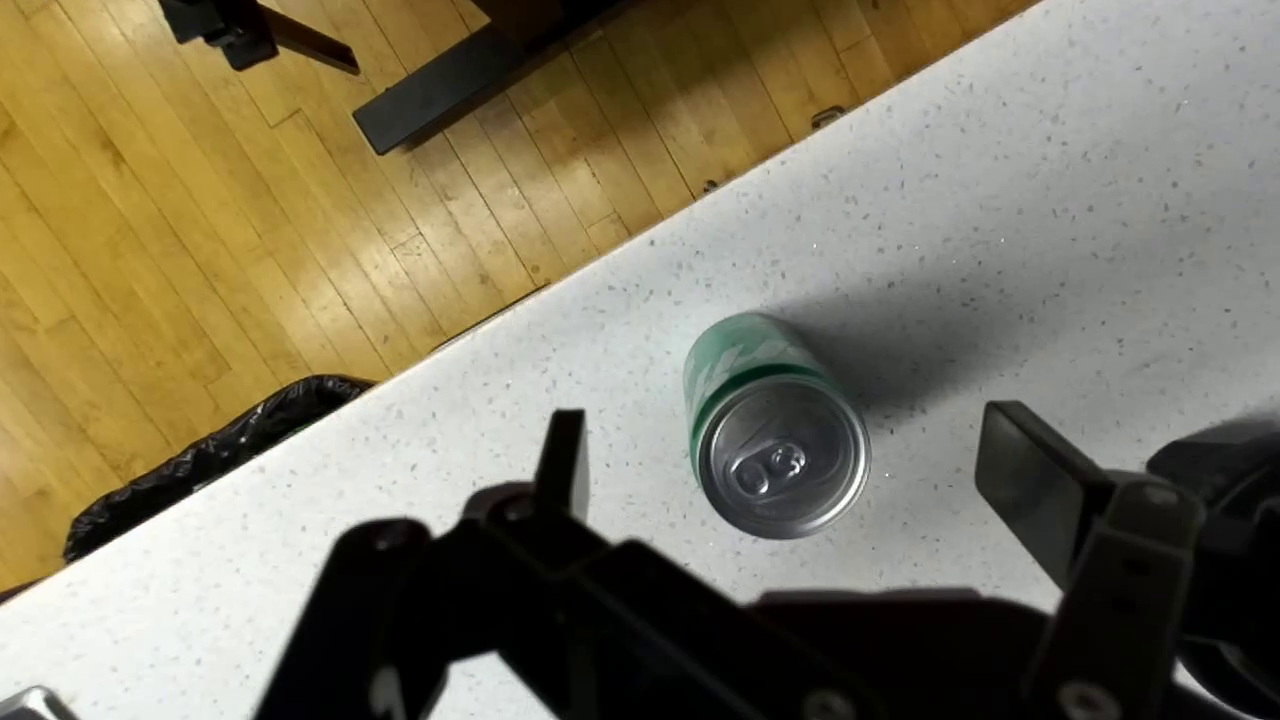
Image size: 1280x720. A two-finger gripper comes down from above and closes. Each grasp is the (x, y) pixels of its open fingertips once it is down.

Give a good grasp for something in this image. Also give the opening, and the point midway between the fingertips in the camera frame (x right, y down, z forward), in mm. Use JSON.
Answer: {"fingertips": [[670, 477], [869, 375]], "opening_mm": 76, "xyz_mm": [42, 23, 249]}

